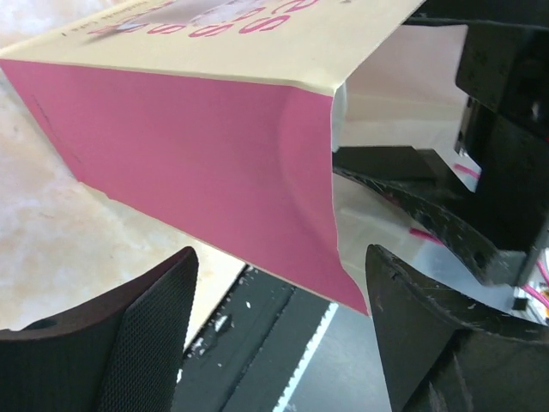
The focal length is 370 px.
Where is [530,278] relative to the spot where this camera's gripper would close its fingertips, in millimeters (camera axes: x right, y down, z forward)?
(104, 11, 2)

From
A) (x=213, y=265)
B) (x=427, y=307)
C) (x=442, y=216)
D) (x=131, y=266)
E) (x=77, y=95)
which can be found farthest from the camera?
(x=213, y=265)

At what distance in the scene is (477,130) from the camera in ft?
0.62

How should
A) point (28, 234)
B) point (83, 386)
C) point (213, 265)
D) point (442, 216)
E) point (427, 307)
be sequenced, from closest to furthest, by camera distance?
point (83, 386), point (427, 307), point (442, 216), point (28, 234), point (213, 265)

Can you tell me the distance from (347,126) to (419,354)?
0.590ft

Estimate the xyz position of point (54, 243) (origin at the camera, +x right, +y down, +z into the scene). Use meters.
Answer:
(-0.178, 0.030, 0.300)

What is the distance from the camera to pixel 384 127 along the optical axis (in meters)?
0.24

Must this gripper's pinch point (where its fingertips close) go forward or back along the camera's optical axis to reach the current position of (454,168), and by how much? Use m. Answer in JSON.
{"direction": "forward", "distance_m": 0.055}

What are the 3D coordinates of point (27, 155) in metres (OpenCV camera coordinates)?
(-0.198, -0.040, 0.298)

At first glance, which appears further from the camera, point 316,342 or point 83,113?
point 316,342

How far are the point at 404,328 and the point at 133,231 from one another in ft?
0.94

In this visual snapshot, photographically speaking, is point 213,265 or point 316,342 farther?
point 316,342

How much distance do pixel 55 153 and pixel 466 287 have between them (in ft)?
1.04

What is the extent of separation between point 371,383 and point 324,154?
44.7cm

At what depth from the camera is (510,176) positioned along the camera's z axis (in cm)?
15.4

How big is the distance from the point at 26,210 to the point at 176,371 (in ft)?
0.80

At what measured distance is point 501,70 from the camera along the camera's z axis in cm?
15.7

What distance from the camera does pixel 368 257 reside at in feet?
0.46

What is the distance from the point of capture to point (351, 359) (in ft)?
1.50

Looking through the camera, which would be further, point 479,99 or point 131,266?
point 131,266

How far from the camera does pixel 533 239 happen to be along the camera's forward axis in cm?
14.1

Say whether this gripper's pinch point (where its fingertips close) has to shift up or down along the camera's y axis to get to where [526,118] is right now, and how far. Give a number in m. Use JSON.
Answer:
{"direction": "up", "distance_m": 0.056}

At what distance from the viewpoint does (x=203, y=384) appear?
1.153ft

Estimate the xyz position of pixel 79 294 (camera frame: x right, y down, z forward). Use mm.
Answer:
(-160, 73, 306)

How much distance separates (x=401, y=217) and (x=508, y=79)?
82 mm

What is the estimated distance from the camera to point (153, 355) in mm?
97

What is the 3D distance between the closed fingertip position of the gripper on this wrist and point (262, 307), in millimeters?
266
